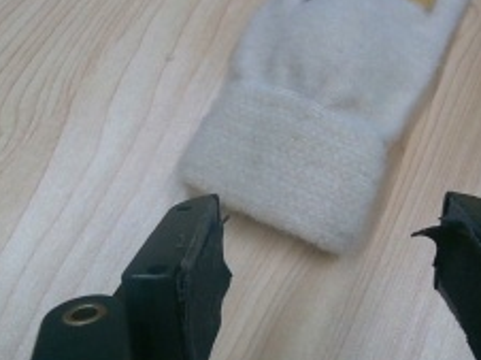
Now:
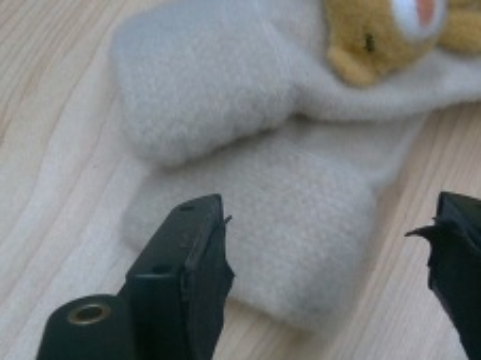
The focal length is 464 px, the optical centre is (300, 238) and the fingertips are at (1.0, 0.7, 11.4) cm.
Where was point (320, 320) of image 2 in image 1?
[344, 243]
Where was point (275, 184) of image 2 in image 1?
[305, 135]
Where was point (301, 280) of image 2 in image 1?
[328, 210]
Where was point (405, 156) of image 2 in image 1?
[408, 117]
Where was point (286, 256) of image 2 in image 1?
[316, 191]
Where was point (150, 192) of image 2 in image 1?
[201, 142]
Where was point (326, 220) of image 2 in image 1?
[347, 164]
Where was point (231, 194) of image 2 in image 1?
[269, 143]
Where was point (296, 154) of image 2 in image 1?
[320, 112]
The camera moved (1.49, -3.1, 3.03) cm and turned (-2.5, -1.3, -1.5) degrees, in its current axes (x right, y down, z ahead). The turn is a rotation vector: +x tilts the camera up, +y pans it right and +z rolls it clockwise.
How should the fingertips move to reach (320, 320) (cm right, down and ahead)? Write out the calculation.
In image 1: (344, 243)
Lens distortion: small
With the camera's turn undone = (344, 243) rotated by (2.5, 1.3, 1.5) degrees = (355, 224)
Disparity in y = 224 - 320 = -96 px
Pixels from centre = 224 - 238 = -14 px
Depth = (focal length * move down - pixels from centre * move ahead) / disparity = (464 * (-3.1) - (-14) * 3.03) / (-96) = (-1438.4 - (-42.42)) / (-96) = -1395.98 / (-96) = 14.5 cm
Right of the camera = (x - centre x) * depth / focal length = (320 - 300) * 14.5 / 464 = 0.6 cm
Down from the camera = (y - centre y) * depth / focal length = (320 - 238) * 14.5 / 464 = 2.6 cm
Offset = (right, down, depth) - fingertips = (0.6, 2.6, 14.5) - (1.0, 0.7, 11.4) = (-0.4, 1.9, 3.1) cm
Would the fingertips close on that exact spot? no
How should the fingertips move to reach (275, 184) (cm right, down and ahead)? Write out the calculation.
In image 1: (305, 135)
Lens distortion: small
With the camera's turn undone = (305, 135) rotated by (2.5, 1.3, 1.5) degrees = (319, 114)
Disparity in y = 114 - 184 = -70 px
Pixels from centre = 114 - 238 = -124 px
Depth = (focal length * move down - pixels from centre * move ahead) / disparity = (464 * (-3.1) - (-124) * 3.03) / (-70) = (-1438.4 - (-375.72)) / (-70) = -1062.68 / (-70) = 15.2 cm
Right of the camera = (x - centre x) * depth / focal length = (275 - 300) * 15.2 / 464 = -0.8 cm
Down from the camera = (y - centre y) * depth / focal length = (184 - 238) * 15.2 / 464 = -1.8 cm
Offset = (right, down, depth) - fingertips = (-0.8, -1.8, 15.2) - (1.0, 0.7, 11.4) = (-1.8, -2.5, 3.8) cm
Would the fingertips close on that exact spot? no
